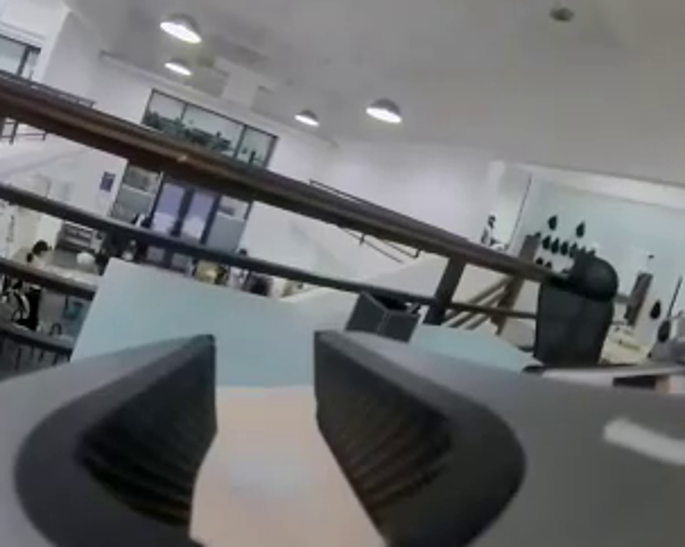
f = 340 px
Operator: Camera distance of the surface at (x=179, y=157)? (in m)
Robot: The surface at (x=179, y=157) sits about 0.614 m away.
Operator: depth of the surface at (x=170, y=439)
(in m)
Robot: Somewhere near 0.089 m.
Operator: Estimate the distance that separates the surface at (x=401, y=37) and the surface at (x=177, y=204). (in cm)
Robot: Roughly 570.4 cm.
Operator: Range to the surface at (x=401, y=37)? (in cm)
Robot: Looks like 379.1 cm.
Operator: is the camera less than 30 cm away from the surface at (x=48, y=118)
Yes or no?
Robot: No
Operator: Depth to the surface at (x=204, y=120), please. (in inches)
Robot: Somewhere near 229.9 in.
